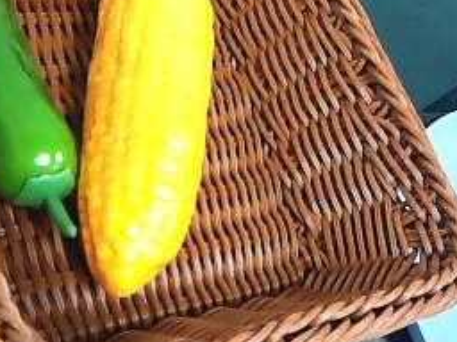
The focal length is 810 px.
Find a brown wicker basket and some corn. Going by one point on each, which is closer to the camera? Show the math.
Brown wicker basket: pixel (331, 237), depth ≈ 34.2 cm
Corn: pixel (149, 81), depth ≈ 28.9 cm
Comparison: 28.9 < 34.2
Answer: corn
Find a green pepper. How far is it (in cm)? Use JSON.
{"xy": [22, 138], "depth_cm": 26.7}
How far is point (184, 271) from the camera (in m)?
0.31
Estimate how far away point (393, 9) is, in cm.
46.8
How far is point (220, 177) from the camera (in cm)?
34.3
